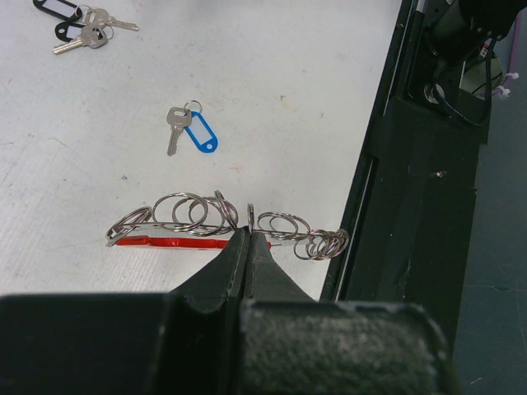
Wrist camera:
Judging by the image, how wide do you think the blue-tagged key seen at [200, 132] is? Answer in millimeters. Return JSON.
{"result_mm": 22}
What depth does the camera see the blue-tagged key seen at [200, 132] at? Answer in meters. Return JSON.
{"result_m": 0.334}
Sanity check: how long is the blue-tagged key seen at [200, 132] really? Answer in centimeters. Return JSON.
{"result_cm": 4.0}
